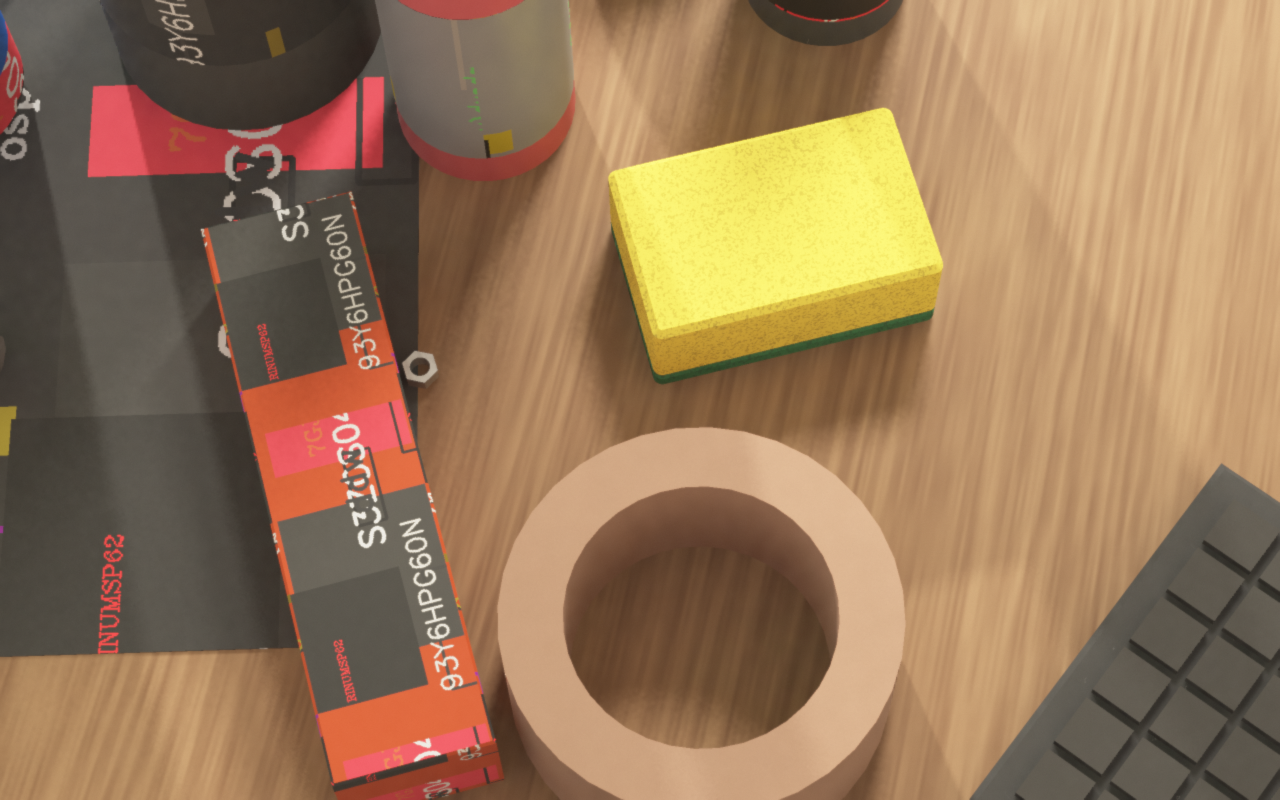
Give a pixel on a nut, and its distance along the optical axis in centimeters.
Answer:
[418,360], 81.2 centimeters

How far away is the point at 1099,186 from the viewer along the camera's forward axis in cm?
83.7

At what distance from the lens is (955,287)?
32.41 inches

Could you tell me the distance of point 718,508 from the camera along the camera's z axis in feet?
2.495

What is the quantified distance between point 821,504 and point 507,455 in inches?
4.29

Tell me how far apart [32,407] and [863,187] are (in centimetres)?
26.1

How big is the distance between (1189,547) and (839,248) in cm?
13.4

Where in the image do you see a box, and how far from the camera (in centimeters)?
(350, 507), 75.5 centimeters

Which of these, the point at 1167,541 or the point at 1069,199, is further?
the point at 1069,199

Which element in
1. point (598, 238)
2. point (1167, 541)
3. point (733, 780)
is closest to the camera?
point (733, 780)

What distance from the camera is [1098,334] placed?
2.678ft

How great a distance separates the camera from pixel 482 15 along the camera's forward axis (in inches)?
29.59

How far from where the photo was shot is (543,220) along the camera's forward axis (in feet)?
2.739

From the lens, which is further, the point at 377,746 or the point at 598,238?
the point at 598,238

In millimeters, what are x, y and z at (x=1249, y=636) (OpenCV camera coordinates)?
(174, 67, 759)

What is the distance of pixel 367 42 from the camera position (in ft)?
2.790

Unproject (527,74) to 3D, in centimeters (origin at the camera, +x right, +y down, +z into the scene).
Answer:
(-3.3, -9.7, 79.0)

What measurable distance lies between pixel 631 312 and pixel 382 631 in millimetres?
140

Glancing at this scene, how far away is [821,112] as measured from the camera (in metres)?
0.849
